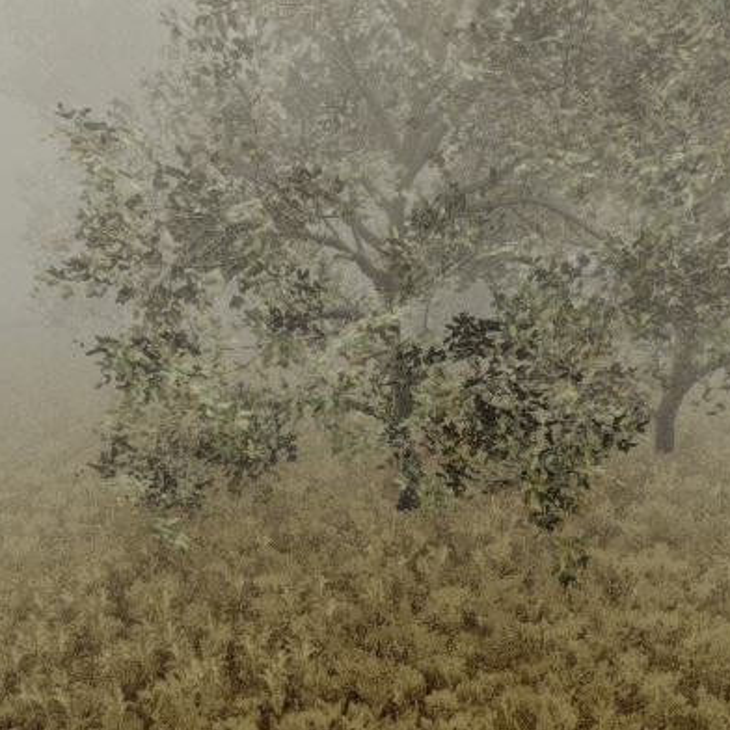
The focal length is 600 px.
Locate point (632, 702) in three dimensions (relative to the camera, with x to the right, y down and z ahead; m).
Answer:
(3.20, 4.05, 6.46)

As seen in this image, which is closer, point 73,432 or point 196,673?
point 196,673

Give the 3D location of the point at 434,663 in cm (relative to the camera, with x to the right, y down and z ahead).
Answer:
(88, 374, 694)

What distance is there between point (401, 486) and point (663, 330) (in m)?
11.3

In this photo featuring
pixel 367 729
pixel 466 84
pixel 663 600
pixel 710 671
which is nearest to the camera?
pixel 367 729

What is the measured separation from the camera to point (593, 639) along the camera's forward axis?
7094mm

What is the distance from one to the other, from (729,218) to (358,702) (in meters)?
8.20

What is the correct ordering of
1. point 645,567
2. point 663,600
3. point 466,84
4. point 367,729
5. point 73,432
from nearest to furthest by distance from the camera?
point 367,729 → point 663,600 → point 645,567 → point 466,84 → point 73,432

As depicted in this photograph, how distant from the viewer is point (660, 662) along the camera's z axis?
705 cm

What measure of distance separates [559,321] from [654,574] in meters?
4.48

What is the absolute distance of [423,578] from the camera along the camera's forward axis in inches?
360

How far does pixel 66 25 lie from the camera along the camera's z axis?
93.4 feet

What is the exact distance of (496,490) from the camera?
23.6ft

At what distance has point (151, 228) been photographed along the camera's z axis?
26.7ft

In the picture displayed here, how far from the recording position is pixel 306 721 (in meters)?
6.22

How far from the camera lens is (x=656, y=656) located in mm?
7034

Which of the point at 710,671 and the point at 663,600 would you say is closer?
the point at 710,671

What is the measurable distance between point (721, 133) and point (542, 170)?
1.91 meters

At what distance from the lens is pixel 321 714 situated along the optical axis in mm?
5950

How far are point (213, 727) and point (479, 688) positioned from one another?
10.0ft

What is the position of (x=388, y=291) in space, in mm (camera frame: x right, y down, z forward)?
(332, -907, 8066)

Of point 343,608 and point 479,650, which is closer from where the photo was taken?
point 479,650

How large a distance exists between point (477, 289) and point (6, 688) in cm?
2027
